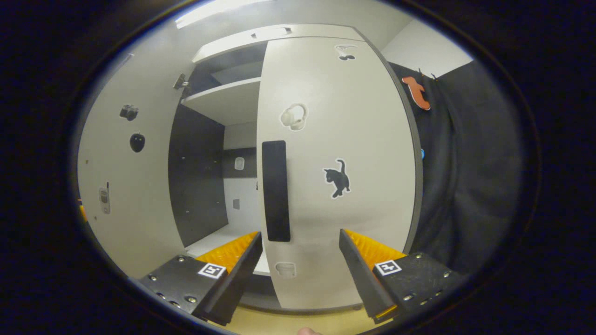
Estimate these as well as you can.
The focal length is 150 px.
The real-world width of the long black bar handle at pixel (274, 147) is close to 1.2 in.
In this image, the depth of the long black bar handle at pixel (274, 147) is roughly 6.9 in.
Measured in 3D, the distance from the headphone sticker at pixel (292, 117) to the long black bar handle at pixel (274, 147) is 2.7 in.
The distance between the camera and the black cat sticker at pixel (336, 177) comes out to 7.9 in.
